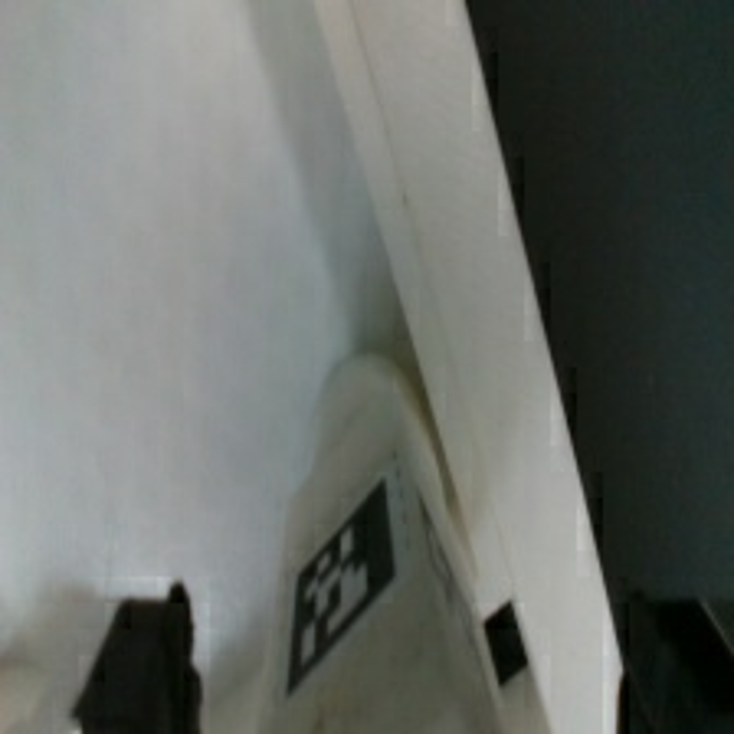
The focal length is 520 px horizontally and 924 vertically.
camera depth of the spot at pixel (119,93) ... 131 millimeters
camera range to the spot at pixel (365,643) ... 75 millimeters
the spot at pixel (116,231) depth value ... 137 millimeters
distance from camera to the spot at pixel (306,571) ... 98 millimeters
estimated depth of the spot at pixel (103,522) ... 149 millimeters
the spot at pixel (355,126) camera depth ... 109 millimeters
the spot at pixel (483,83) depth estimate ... 109 millimeters
